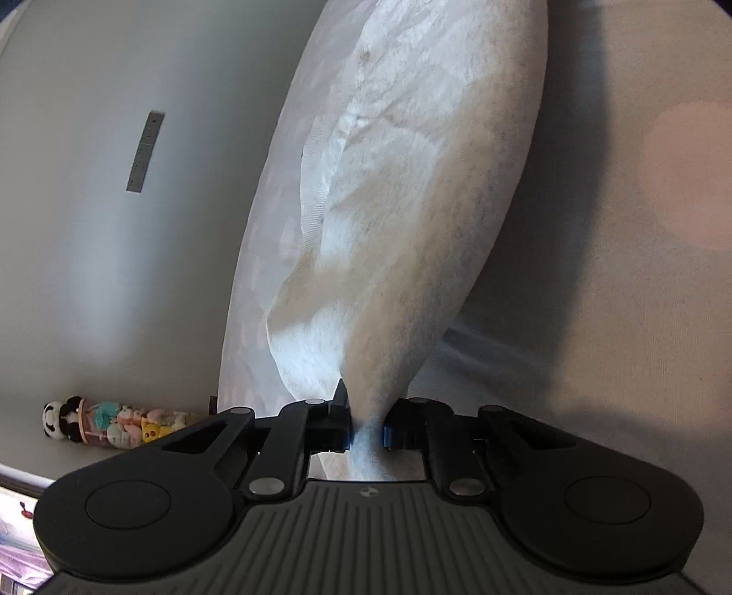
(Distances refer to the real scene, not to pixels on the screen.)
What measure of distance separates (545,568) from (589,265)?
11.4 cm

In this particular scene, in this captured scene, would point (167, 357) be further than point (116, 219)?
Yes

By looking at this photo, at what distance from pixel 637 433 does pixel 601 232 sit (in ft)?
0.256

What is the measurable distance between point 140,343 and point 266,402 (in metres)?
1.571

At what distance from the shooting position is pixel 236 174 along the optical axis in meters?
1.559

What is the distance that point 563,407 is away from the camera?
113 mm

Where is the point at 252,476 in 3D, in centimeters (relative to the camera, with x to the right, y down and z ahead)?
(-2.3, 3.5, 6.2)

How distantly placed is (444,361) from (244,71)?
1.861m

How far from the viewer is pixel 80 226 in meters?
1.268

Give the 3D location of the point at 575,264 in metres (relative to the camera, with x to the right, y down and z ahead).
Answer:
(0.087, -0.018, 0.118)

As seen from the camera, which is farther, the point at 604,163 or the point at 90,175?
the point at 90,175

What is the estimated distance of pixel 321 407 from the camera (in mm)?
104

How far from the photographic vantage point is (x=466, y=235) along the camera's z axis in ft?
0.338

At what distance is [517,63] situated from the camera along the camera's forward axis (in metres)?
0.092

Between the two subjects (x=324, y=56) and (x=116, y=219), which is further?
(x=116, y=219)

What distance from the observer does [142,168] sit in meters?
1.344

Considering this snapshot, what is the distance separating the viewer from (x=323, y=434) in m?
0.095
